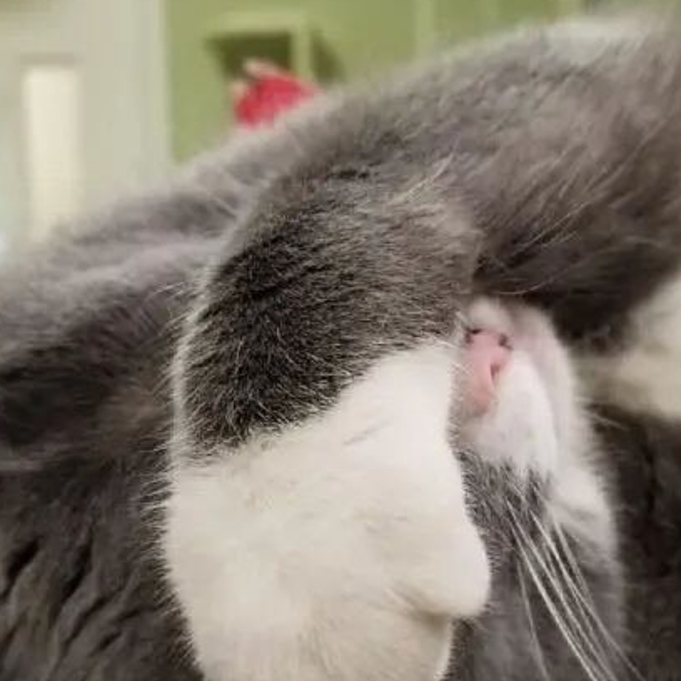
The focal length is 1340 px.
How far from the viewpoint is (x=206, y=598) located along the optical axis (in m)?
0.72

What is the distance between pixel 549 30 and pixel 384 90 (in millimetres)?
165

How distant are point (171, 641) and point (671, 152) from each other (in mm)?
498

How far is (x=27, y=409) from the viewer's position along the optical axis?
0.97 m

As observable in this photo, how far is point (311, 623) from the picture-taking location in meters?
0.68

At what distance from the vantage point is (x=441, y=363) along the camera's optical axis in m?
0.78

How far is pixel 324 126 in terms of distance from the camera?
3.32 feet

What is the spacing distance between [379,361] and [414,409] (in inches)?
1.5

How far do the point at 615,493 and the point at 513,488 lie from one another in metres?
0.16

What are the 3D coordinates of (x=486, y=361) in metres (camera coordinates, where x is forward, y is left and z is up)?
(0.85, -0.09, -0.01)

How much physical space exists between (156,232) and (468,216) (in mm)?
299

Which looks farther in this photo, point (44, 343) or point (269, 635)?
point (44, 343)

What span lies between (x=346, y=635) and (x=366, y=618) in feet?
0.05

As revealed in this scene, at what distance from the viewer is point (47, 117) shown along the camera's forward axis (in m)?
3.53

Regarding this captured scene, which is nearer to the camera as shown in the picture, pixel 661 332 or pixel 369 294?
pixel 369 294

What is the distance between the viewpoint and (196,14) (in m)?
3.49

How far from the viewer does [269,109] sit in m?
1.81

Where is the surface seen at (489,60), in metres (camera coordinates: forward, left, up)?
(1.02, -0.11, 0.21)

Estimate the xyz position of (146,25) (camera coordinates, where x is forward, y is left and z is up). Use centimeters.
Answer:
(350, 50, 80)

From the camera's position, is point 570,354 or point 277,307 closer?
point 277,307

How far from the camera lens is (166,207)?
109 cm
